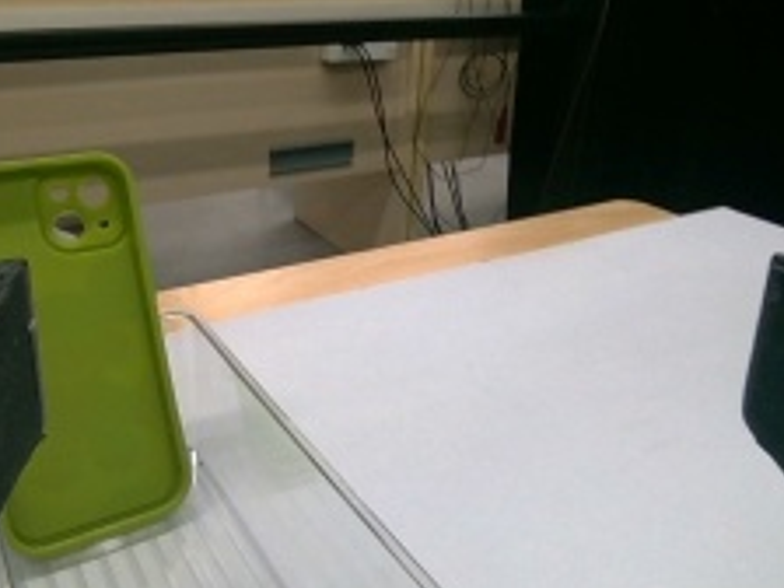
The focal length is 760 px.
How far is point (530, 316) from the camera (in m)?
0.497
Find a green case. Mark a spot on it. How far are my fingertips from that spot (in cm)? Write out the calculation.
Where the fingertips would meet: at (375, 289), depth ≈ 11.4 cm
Green case: at (43, 211), depth ≈ 30.9 cm
Forward = object depth − fingertip depth = 30.9 − 11.4 = 19.5 cm
Right of the fingertips ≈ -11.9 cm
Down from the fingertips ≈ -1.9 cm
Total distance = √(forward² + right² + down²) = √(19.5² + (-11.9)² + (-1.9)²) = 22.9 cm
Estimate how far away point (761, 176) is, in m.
1.362
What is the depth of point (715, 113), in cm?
143.4
